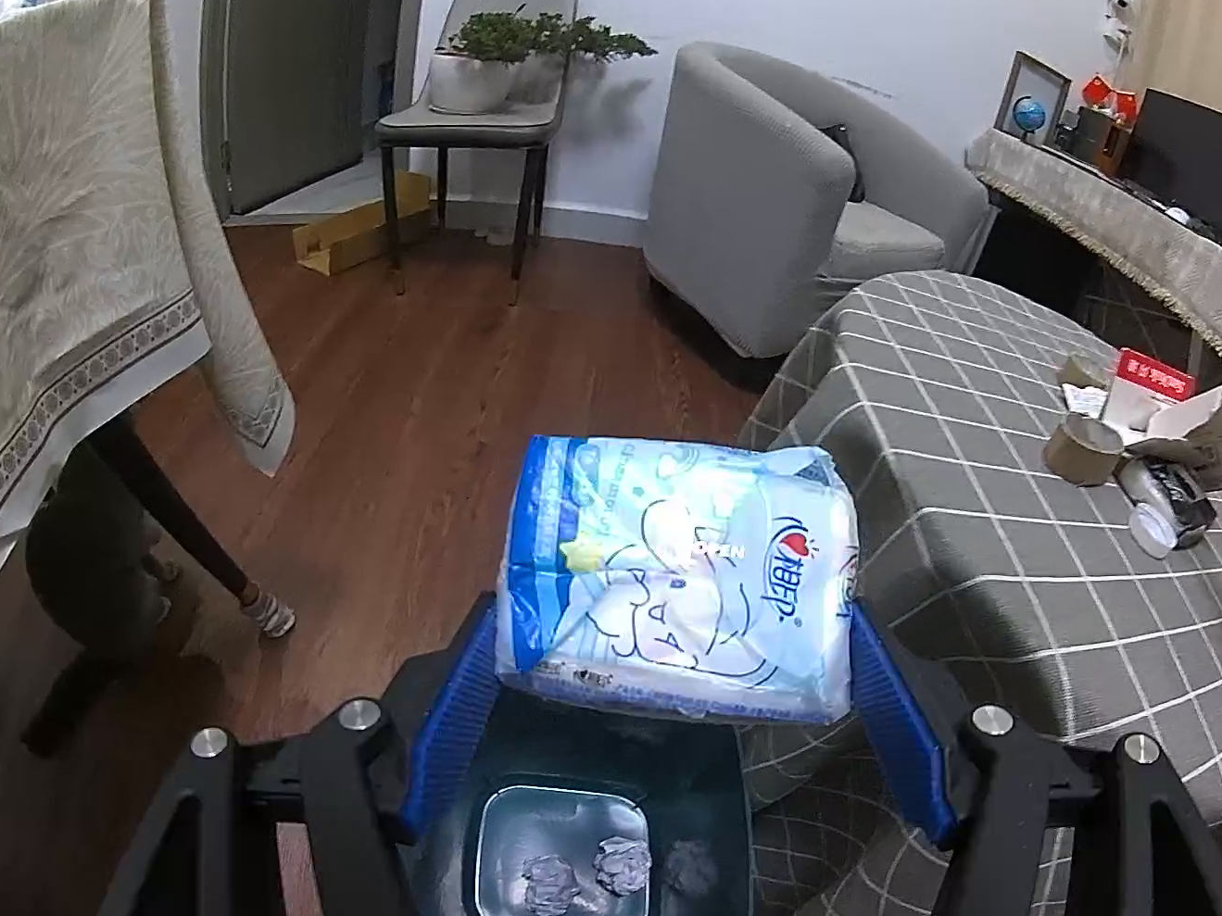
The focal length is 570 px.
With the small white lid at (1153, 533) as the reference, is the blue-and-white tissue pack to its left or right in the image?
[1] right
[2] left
2
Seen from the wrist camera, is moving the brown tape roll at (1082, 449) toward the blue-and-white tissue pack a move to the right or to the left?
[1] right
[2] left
2
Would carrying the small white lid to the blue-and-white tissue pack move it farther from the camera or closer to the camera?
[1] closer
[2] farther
1
